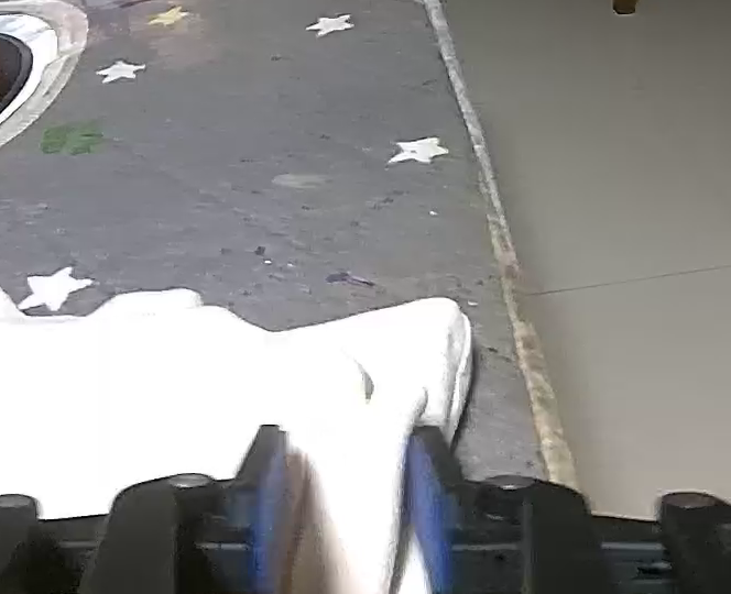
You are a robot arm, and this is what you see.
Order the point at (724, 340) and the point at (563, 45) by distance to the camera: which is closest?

the point at (724, 340)

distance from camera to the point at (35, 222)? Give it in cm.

about 30.0cm

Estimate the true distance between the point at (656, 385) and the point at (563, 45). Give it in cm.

about 108.1cm

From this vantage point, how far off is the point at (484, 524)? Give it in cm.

about 9.6cm

